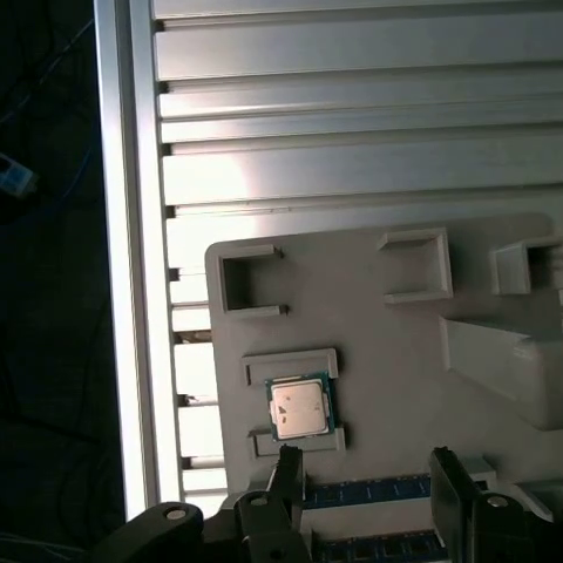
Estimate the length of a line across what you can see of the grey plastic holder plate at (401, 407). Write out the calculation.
Actual size ≈ 15.3 cm
Edges: (378, 228), (400, 474)
Apparent size = √((400 − 378)² + (474 − 228)²) = 247 px
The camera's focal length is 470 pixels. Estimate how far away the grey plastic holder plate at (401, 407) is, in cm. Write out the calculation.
Depth = focal length × actual size / apparent size = 470 × 15.3 / 247 = 29.1 cm
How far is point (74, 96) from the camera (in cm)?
111.2
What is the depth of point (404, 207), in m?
0.295
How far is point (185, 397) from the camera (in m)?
0.295
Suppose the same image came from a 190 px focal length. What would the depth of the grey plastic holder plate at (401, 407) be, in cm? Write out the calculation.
Depth = focal length × actual size / apparent size = 190 × 15.3 / 247 = 11.8 cm
